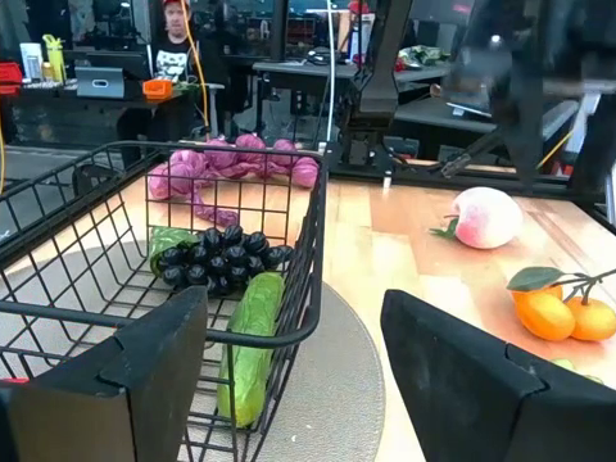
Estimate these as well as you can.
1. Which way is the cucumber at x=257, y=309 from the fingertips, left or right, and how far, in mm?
Around 12 mm left.
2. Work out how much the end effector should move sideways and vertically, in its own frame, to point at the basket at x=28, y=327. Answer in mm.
It's 203 mm left and 136 mm down.
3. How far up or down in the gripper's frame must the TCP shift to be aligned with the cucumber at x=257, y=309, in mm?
It's 114 mm down in the gripper's frame.
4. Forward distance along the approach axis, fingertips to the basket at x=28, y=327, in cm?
About 19.9 cm.
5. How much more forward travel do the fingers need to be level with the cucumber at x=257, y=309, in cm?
19.2 cm from the fingertips.
